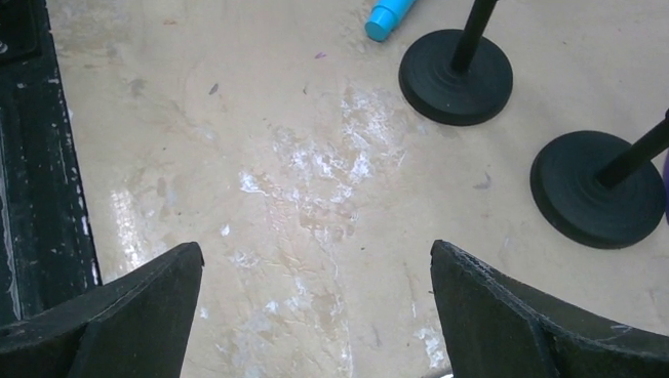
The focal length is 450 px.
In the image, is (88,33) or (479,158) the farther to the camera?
(88,33)

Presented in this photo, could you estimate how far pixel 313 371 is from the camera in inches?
13.03

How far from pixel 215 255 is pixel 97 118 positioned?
18.8 cm

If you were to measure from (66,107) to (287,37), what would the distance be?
23.2 cm

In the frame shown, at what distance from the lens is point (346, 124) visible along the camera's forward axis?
0.425 metres

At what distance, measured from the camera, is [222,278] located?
0.359 m

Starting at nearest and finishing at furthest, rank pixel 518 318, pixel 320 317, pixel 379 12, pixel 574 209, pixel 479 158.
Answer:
pixel 518 318, pixel 320 317, pixel 574 209, pixel 479 158, pixel 379 12

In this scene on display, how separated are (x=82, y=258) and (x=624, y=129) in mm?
502

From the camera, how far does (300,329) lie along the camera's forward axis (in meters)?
0.344

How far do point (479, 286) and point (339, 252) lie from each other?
0.268m

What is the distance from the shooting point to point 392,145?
0.416 meters

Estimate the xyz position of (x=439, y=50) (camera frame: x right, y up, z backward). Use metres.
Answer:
(0.103, 0.136, -0.444)

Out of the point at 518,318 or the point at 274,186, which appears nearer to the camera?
the point at 518,318

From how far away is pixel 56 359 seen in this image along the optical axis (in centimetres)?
7.1

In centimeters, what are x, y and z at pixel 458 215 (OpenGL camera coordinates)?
(10.6, -2.3, -38.7)

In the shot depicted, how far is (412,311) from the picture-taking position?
352 millimetres

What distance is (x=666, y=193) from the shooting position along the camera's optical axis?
398 millimetres

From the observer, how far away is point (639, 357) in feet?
0.184

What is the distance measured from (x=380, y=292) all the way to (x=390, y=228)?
5.5 centimetres

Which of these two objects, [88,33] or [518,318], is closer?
[518,318]

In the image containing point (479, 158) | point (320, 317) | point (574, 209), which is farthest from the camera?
point (479, 158)

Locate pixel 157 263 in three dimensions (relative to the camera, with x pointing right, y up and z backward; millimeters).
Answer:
(-48, -20, -119)

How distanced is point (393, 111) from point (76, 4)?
372mm
